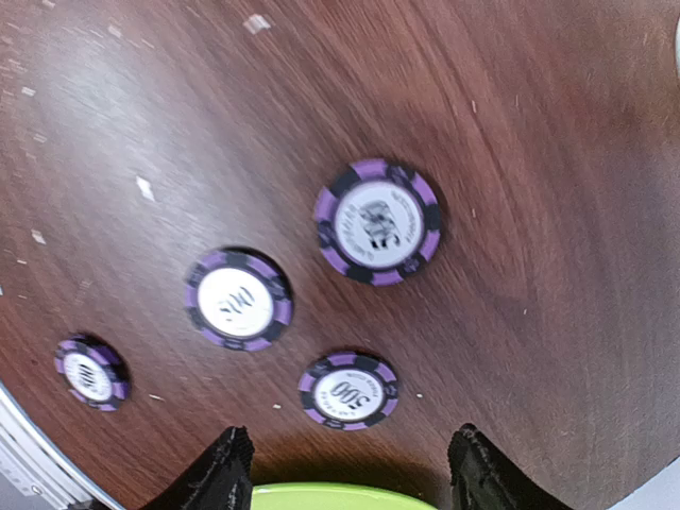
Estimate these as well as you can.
From this vantage point, how far off is the plate located at (319, 497)? Tell me briefly.
Seen from the camera, the plate located at (319, 497) lies at a depth of 15 cm.

How far back from the lens is the spot at pixel (71, 190)? Tell me briefly.
The spot at pixel (71, 190) sits 11 cm from the camera.

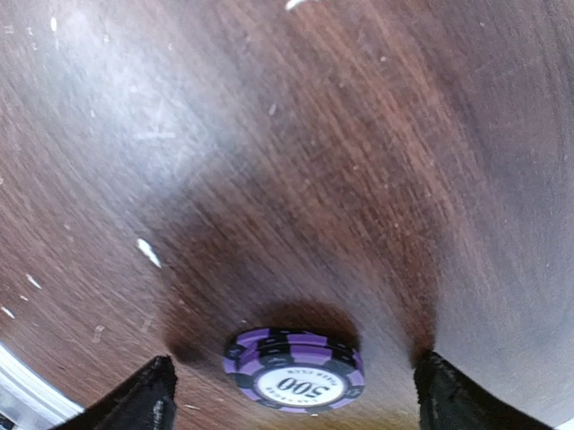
From this vantage point, how far off is the spot at pixel (270, 360)? Tell me briefly.
Seen from the camera, the spot at pixel (270, 360) lies at a depth of 8 cm.

How far back from the lens is the purple chip located at (294, 367)? Tell me briefly.
The purple chip located at (294, 367) sits 8 cm from the camera.

